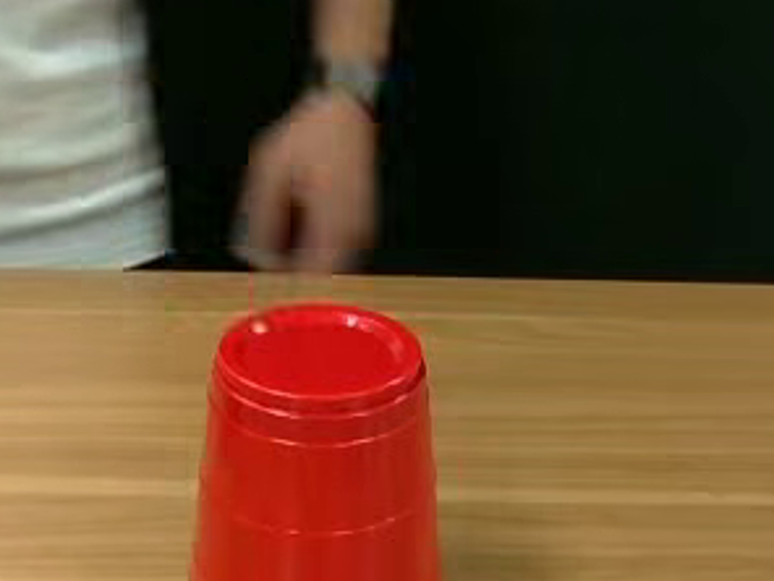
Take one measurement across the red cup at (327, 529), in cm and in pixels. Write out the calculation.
Physical size ~ 7.2 cm
Endpoints: (197, 529), (435, 529)
Size in pixels = 435 - 197 = 238 px
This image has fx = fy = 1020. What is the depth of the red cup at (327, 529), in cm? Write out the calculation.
Depth = focal length * physical size / size in pixels = 1020 * 7.2 / 238 = 30.9 cm
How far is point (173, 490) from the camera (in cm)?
42.9
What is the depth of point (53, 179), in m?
0.674
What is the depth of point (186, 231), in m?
0.709
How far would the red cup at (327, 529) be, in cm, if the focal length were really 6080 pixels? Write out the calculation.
Depth = focal length * physical size / size in pixels = 6080 * 7.2 / 238 = 183.9 cm
